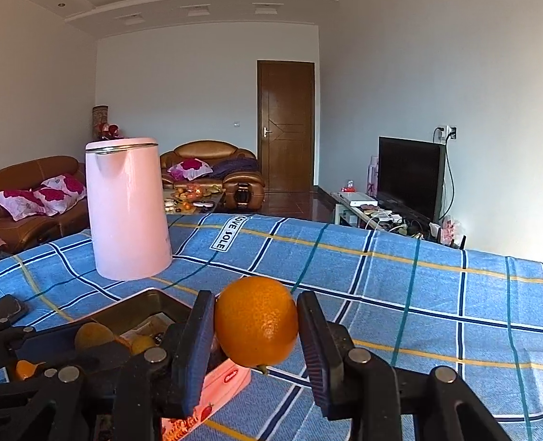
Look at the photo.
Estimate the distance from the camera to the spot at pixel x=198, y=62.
approximately 3.8 meters
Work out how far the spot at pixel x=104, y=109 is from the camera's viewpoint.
approximately 3.8 meters
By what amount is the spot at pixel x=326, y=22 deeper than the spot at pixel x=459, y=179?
approximately 2.0 meters
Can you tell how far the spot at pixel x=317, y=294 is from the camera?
approximately 0.4 meters
